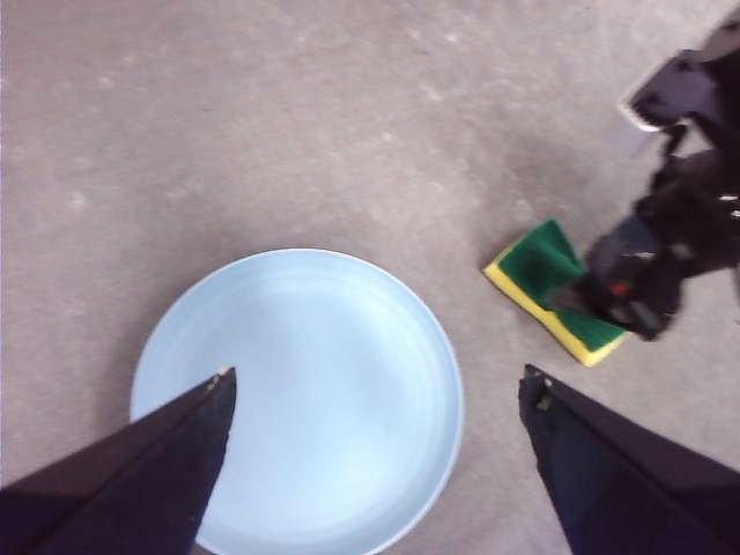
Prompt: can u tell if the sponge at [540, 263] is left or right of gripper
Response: For the sponge at [540, 263], it's right.

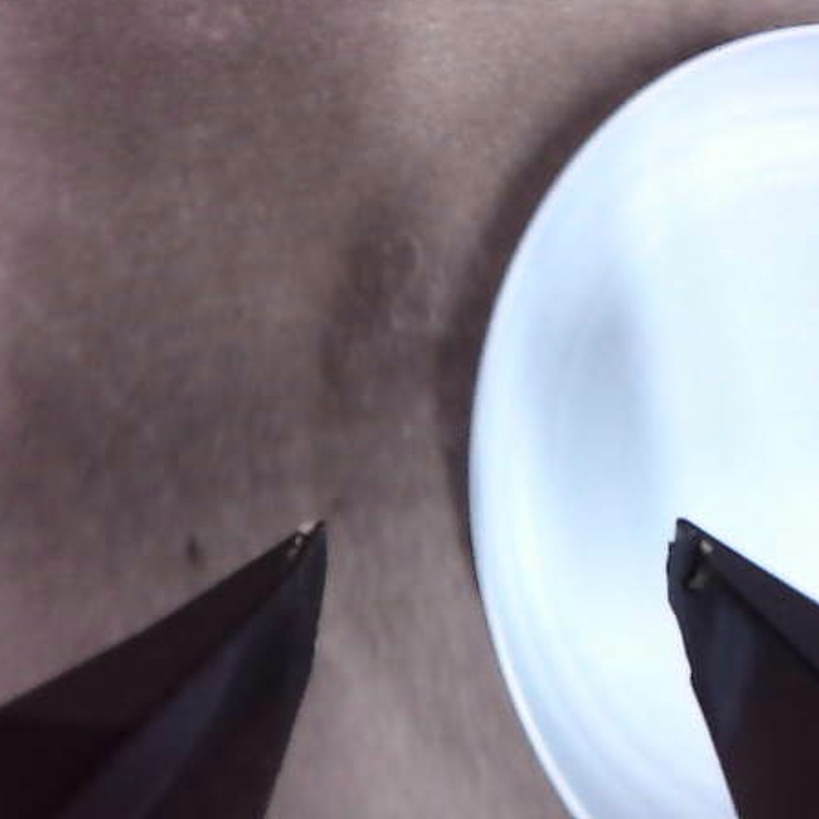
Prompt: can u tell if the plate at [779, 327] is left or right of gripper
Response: For the plate at [779, 327], it's right.

